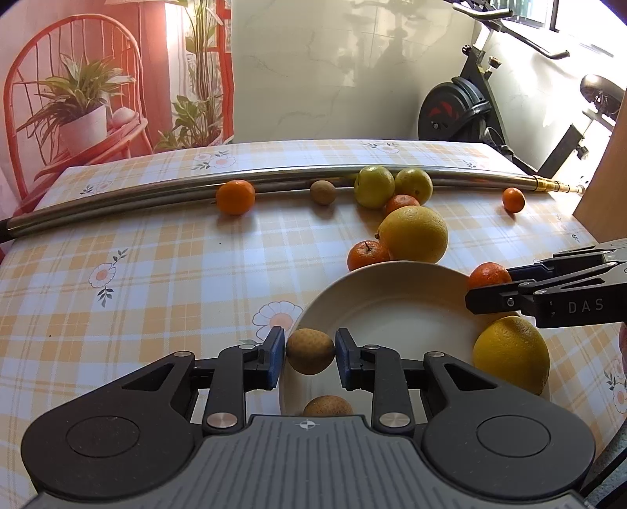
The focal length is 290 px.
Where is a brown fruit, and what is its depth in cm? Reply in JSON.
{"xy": [310, 351], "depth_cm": 13.6}
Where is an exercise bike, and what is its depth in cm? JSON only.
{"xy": [460, 110], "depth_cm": 101.3}
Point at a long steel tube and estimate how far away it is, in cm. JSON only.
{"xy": [175, 191], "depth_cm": 29.1}
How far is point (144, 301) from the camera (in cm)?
21.4
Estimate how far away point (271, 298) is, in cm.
22.6
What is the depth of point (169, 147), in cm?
80.4
